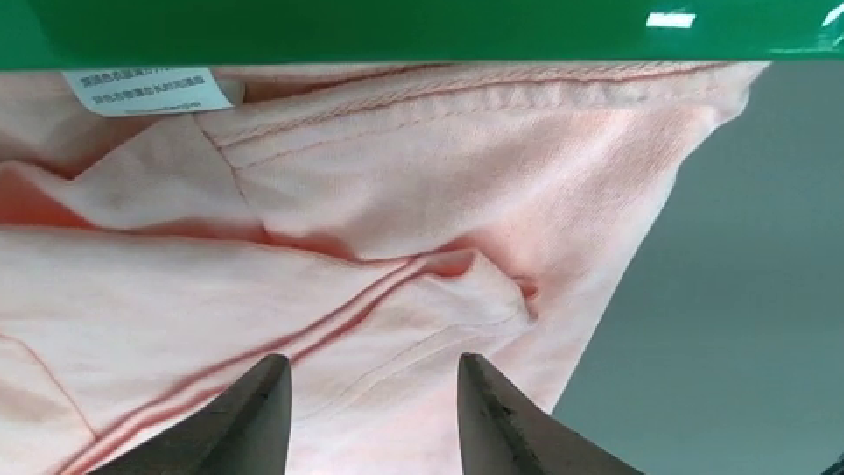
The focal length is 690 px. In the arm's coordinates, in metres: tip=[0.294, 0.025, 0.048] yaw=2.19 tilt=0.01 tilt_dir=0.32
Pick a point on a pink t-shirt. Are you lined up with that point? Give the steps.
Pink t-shirt: at (270, 246)
Where the gripper would land: (375, 256)
Offset right in the image ≈ -0.025 m
Offset up in the image ≈ 0.007 m
Image right, in the arm's axes = (cos(yaw), sin(yaw)) = (cos(2.19), sin(2.19)) = (-0.580, 0.814)
Image up, in the arm's axes = (-sin(yaw), cos(yaw)) = (-0.814, -0.580)
Move = offset right · image right + offset up · image up = -0.025 · (-0.580, 0.814) + 0.007 · (-0.814, -0.580) = (0.009, -0.024) m
Target = tip + move = (0.294, 0.025) + (0.009, -0.024) = (0.303, 0.001) m
Length of the move = √(0.009² + (-0.024)²) = 0.026 m
Lined up (within 0.02 m)? 0.026 ≥ 0.02, so no
